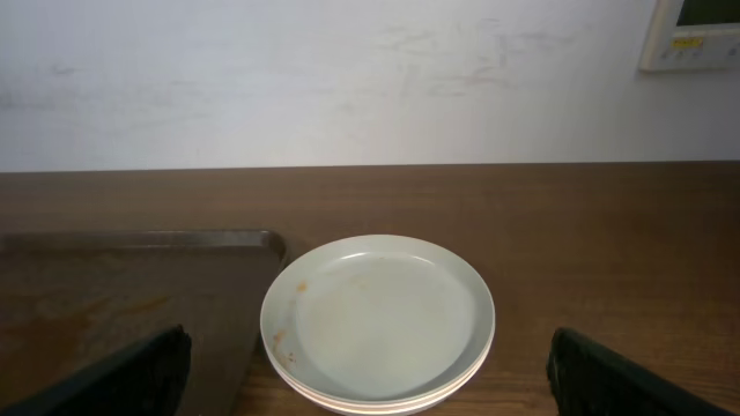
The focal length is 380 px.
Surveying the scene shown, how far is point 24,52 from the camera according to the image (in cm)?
58.1

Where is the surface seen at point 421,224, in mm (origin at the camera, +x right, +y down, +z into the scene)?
(67, 22, 463)

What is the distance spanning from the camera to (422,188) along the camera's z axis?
549mm

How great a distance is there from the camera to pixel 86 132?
25.21 inches

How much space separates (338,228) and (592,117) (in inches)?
16.74

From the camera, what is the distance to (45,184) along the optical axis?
24.89 inches

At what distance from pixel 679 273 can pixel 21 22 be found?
0.911 metres

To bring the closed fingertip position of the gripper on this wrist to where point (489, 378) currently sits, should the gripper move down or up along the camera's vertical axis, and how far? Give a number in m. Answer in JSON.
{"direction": "down", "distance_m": 0.091}

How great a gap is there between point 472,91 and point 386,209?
0.754 feet

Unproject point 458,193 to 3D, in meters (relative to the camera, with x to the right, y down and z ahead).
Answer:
(0.129, -0.018, 0.529)

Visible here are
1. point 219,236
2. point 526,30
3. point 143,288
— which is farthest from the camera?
point 526,30

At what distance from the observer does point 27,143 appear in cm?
65.9

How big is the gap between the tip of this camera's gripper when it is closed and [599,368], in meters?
0.051

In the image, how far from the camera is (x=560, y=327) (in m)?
0.311

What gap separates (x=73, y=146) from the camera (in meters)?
0.655

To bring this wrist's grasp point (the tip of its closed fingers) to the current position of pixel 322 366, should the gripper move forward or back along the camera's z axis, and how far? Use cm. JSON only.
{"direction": "forward", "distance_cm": 18.5}

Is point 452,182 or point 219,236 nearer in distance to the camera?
point 219,236

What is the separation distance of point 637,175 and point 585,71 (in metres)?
0.173

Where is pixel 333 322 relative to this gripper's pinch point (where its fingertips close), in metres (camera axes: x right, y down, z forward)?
(-0.028, 0.063, 0.220)

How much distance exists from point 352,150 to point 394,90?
0.120 metres

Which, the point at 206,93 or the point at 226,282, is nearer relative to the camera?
the point at 226,282

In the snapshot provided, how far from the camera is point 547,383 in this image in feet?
0.878

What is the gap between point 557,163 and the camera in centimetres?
60.4

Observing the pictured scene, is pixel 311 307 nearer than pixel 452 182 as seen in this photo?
Yes

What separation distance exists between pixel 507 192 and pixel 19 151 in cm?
83.7

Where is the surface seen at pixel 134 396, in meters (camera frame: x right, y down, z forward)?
(-0.047, 0.038, 0.075)

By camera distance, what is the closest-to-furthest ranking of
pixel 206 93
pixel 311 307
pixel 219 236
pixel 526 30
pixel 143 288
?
1. pixel 311 307
2. pixel 143 288
3. pixel 219 236
4. pixel 526 30
5. pixel 206 93
